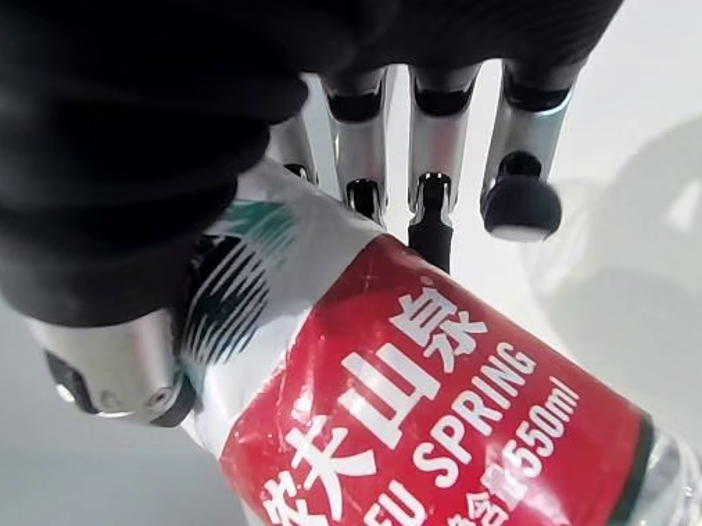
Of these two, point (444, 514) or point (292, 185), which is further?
point (292, 185)

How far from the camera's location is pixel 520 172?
0.381 feet

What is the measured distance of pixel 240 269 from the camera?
8.3 centimetres

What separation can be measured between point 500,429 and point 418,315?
0.024 meters

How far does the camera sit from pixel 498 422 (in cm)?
6.6

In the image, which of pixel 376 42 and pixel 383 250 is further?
pixel 383 250

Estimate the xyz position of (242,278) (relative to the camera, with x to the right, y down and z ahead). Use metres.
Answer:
(-0.021, 0.003, 0.082)

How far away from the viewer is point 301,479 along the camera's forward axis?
71 millimetres

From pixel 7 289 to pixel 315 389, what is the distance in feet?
0.161

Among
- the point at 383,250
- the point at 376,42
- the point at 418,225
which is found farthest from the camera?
the point at 418,225

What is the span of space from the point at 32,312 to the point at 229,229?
3.5cm

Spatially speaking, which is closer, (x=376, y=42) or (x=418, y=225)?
(x=376, y=42)

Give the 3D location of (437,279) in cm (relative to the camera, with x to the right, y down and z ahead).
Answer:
(1.8, 0.3, 8.4)

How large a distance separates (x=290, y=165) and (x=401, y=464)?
0.331ft

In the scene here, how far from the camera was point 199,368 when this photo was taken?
0.270ft

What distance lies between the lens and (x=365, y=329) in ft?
0.244

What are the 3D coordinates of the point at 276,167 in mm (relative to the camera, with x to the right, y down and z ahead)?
(-17, -22, 100)

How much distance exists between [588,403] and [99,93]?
82 millimetres

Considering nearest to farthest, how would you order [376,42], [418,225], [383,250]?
1. [376,42]
2. [383,250]
3. [418,225]

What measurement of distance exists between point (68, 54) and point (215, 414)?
0.065 metres

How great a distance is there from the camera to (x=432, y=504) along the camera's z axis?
64 mm

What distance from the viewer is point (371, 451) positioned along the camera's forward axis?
0.223 ft

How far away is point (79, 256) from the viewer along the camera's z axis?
0.057 m
